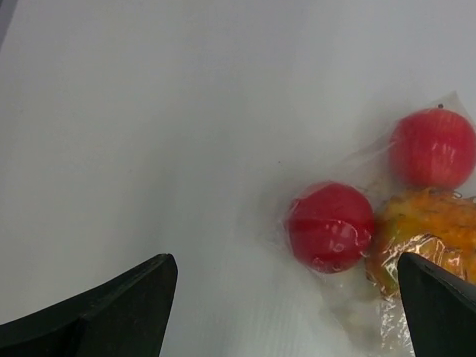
<question>Would pulling the red fruit at (331, 226) to the right bring it closer to the centre of the photo? Answer in JSON.</question>
<answer>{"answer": "no"}</answer>
<question>With columns numbered from the right edge, is the column shift that would bring the pineapple at (439, 235) to the centre negative or positive? Answer in JSON.</question>
<answer>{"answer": "positive"}</answer>
<question>Which side edge of the image does the red fruit at (331, 226) manage to be nearer to than the pineapple at (439, 235), left or right? Answer in JSON.</question>
<answer>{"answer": "left"}</answer>
